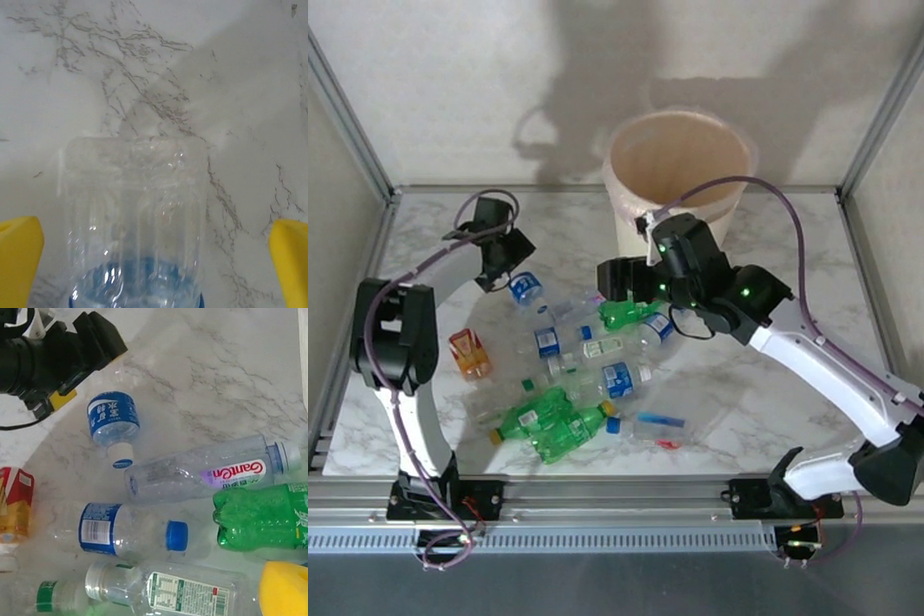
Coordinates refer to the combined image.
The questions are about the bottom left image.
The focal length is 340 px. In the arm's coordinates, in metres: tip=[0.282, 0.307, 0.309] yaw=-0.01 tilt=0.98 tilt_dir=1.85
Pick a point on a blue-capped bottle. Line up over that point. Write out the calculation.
Blue-capped bottle: pixel (122, 531)
Spot straight below the gripper: (235, 612)
Gap right in the picture: about -0.103 m
Gap up in the picture: about 0.078 m
Picture right, in the arm's axes = (cos(yaw), sin(yaw)) = (cos(-0.01), sin(-0.01)) = (1.000, -0.010)
Picture up, in the arm's axes = (-sin(yaw), cos(yaw)) = (0.010, 1.000)
Move = gap right * picture right + gap up * picture up = -0.103 * (1.000, -0.010) + 0.078 * (0.010, 1.000) = (-0.102, 0.079) m
New position = tip + move = (0.282, 0.307) + (-0.102, 0.079) = (0.180, 0.386) m
Length of the move = sqrt((-0.102)^2 + 0.079^2) = 0.129 m
Lined up before moving (within 0.02 m)? 0.129 >= 0.02, so no
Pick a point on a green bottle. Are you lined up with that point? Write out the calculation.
Green bottle: pixel (300, 514)
Spot straight below the gripper: (235, 612)
Gap right in the picture: about 0.066 m
Gap up in the picture: about 0.076 m
Picture right, in the arm's axes = (cos(yaw), sin(yaw)) = (cos(-0.01), sin(-0.01)) = (1.000, -0.010)
Picture up, in the arm's axes = (-sin(yaw), cos(yaw)) = (0.010, 1.000)
Move = gap right * picture right + gap up * picture up = 0.066 * (1.000, -0.010) + 0.076 * (0.010, 1.000) = (0.067, 0.075) m
New position = tip + move = (0.282, 0.307) + (0.067, 0.075) = (0.349, 0.382) m
Length of the move = sqrt(0.067^2 + 0.075^2) = 0.101 m
Lined up (within 0.02 m)? 0.101 >= 0.02, so no
